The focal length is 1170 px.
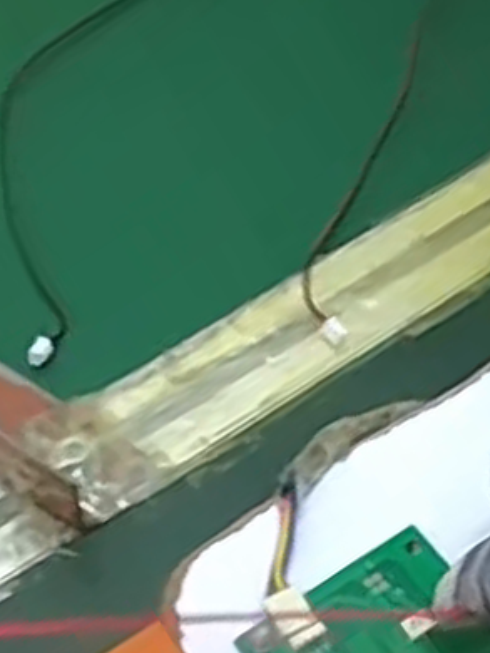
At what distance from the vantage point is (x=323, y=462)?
0.360 meters

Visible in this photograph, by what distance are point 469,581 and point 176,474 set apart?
4.77 inches

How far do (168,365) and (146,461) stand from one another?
0.134ft

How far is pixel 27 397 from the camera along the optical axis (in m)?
0.400

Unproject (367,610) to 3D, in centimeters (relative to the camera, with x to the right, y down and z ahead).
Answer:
(3.5, 8.1, 32.7)

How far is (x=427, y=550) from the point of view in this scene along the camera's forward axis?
1.126 ft

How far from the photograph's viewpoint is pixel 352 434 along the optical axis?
37.1cm

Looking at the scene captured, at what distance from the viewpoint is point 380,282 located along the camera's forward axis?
17.07 inches

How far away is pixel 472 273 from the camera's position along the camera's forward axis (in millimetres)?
437

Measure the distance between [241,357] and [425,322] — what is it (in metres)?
0.067

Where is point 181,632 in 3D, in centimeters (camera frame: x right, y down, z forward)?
(-1.8, 8.7, 32.8)

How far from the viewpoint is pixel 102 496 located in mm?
373

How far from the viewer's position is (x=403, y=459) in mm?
365

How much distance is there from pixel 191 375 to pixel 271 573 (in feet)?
0.307

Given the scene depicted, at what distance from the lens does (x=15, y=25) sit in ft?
2.031

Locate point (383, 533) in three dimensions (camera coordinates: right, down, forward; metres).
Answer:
(0.042, 0.062, 0.348)
